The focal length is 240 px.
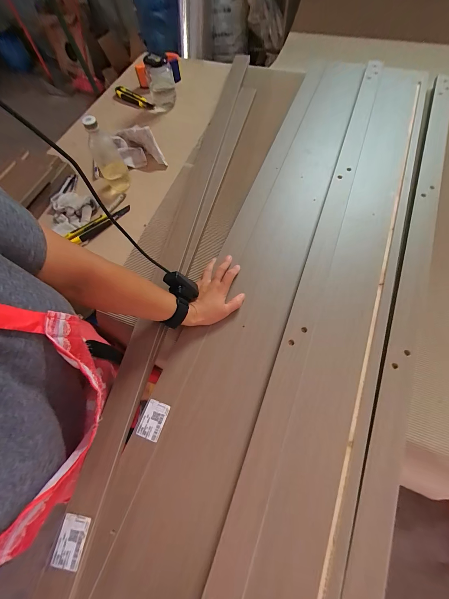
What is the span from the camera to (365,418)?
0.415 m

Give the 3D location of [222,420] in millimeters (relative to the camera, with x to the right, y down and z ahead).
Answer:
(-3, 218, 438)

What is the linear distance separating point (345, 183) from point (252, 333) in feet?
1.417

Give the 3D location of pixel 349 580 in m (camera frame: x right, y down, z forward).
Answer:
(0.172, 0.388, 0.335)

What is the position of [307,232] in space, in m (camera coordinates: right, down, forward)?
(0.189, -0.152, 0.548)

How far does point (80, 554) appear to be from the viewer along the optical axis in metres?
0.347

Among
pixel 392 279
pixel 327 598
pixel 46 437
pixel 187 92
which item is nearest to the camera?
pixel 46 437

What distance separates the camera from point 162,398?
0.447 metres

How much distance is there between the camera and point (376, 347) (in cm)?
45.2

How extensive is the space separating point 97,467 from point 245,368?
0.965 feet

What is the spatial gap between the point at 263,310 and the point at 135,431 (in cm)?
31.7

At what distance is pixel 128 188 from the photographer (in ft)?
2.146

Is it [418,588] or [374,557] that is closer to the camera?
[374,557]

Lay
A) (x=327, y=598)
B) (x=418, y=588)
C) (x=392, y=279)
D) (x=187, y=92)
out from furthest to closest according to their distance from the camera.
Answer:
(x=418, y=588) > (x=187, y=92) > (x=392, y=279) > (x=327, y=598)

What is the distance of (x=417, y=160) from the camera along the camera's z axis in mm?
642

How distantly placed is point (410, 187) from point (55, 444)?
0.837 meters

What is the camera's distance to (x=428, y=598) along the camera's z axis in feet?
2.913

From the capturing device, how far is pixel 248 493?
1.290 ft

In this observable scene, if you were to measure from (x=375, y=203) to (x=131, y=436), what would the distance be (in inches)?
27.43

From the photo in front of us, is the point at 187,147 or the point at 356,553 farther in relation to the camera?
the point at 187,147

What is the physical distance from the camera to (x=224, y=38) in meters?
1.577

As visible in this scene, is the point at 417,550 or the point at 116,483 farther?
the point at 417,550

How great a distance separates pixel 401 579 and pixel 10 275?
1.581 metres
